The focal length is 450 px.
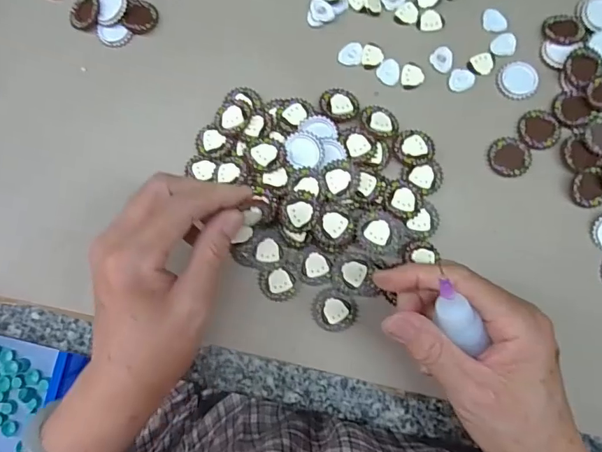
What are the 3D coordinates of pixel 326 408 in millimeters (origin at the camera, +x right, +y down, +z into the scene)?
(16, 126, 317)

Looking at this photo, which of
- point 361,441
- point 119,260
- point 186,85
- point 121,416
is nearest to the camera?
point 119,260

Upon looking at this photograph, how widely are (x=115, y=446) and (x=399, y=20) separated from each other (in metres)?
0.345

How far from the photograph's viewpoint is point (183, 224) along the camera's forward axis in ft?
0.744

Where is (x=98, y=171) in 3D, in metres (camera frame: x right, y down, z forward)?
(-0.176, -0.047, 0.373)

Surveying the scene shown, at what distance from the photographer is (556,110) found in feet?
1.106

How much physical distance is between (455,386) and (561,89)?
235 mm

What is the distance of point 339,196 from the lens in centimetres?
30.6

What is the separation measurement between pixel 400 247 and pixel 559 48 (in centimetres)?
18.9

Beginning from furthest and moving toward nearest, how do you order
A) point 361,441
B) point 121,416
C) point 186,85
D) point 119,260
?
point 186,85, point 361,441, point 121,416, point 119,260

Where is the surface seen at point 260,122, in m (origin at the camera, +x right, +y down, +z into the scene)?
(-0.029, -0.073, 0.312)

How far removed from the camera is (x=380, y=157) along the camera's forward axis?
1.062 feet

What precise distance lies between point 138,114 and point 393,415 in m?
0.324

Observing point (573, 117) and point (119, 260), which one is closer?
point (119, 260)

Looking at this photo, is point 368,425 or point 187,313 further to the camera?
point 368,425

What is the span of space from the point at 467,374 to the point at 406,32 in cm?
24.7

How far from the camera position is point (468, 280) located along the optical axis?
0.246m

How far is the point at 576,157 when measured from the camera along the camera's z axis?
0.328 metres

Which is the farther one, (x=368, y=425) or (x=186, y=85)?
(x=186, y=85)

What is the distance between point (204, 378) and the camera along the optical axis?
0.315 metres

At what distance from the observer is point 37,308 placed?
0.316 meters

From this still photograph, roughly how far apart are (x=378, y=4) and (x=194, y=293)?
0.846 feet

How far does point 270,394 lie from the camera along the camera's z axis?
316 mm
